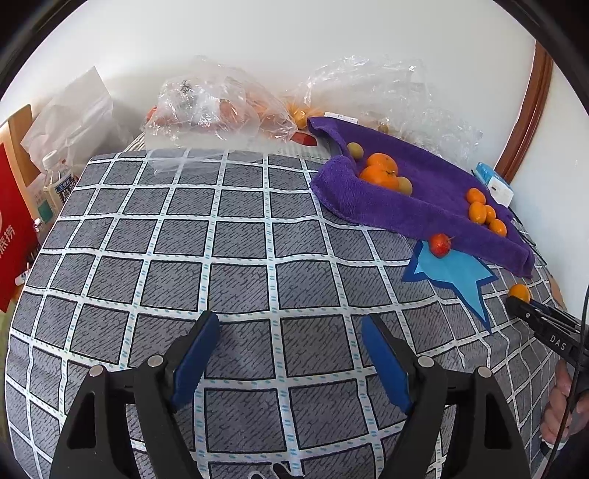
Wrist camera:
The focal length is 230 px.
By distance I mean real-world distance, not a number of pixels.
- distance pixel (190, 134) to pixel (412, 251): 0.26 m
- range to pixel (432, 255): 0.19 m
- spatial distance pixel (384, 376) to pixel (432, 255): 0.16 m
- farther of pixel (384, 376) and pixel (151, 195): Pixel (151, 195)
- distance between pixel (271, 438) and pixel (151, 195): 0.20 m
